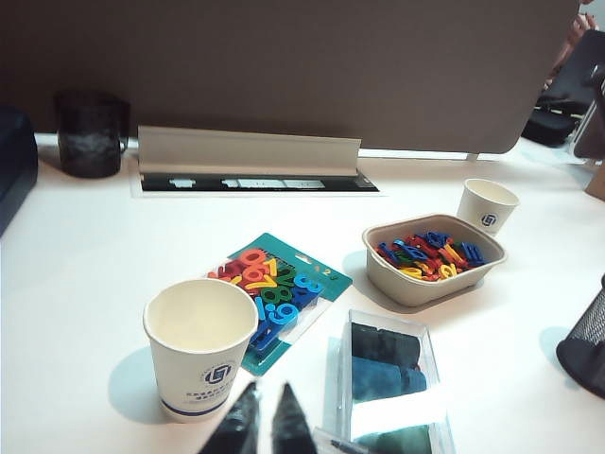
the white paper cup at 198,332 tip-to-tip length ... 4 inches
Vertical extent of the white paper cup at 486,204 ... 3 inches
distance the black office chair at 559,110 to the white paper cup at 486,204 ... 42 inches
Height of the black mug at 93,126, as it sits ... 4 inches
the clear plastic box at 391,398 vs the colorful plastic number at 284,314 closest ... the clear plastic box
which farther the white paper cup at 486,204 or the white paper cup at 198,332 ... the white paper cup at 486,204
